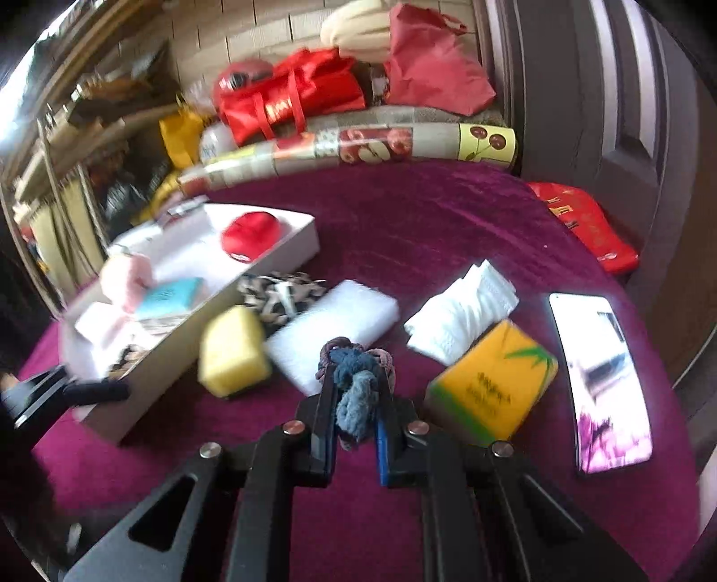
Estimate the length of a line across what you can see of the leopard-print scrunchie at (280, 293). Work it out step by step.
Actual size ≈ 6.1 cm
Edge pixels: (243, 300), (319, 298)
Size in the image = √((319 - 243)² + (300 - 298)²) = 76 px
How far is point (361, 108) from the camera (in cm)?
60.3
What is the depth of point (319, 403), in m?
0.092
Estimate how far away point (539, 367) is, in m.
0.133
